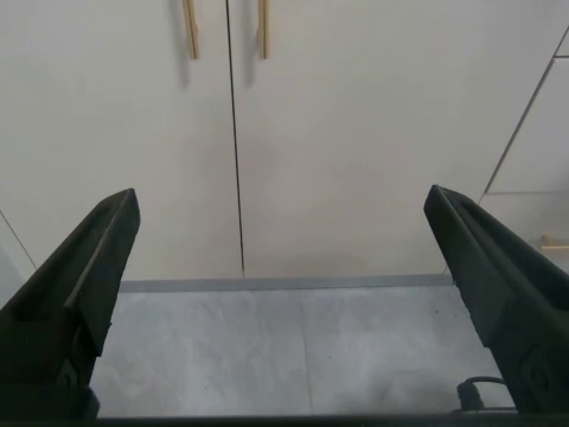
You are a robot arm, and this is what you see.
Q: Is the spot at pixel (325, 192) or is the doors at pixel (234, 119) the farther one from the camera?
A: the spot at pixel (325, 192)
Q: Quick one: depth of the spot at pixel (103, 178)?
A: 55.6 centimeters
Q: Checking: how far is the spot at pixel (558, 182) from my camera right now?
A: 64.0 centimeters
Q: Seen from the camera, which is farther off, the spot at pixel (388, 350) or the spot at pixel (254, 31)?
A: the spot at pixel (388, 350)
Q: i need the depth for the spot at pixel (138, 58)
A: 44.3 centimeters
Q: The doors at pixel (234, 119) is how far from the spot at pixel (325, 192)?
A: 19.0 centimeters
Q: how far is it the spot at pixel (254, 31) to the spot at pixel (558, 182)
A: 53.4 centimeters
